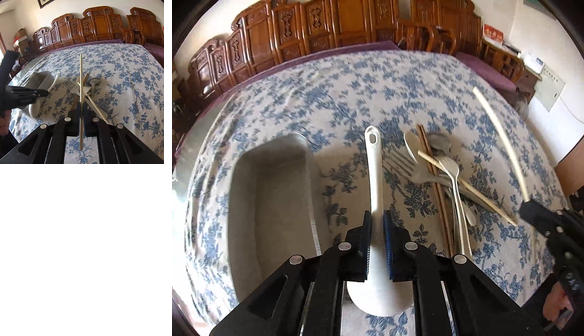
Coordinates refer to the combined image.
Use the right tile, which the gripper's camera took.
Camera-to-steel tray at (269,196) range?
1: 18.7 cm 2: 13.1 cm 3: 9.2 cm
1
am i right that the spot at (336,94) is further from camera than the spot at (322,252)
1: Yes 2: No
1
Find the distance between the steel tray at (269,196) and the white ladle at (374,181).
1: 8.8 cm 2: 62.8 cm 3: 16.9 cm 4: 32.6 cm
3
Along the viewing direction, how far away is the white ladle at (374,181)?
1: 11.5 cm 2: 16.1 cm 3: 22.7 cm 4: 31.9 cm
1
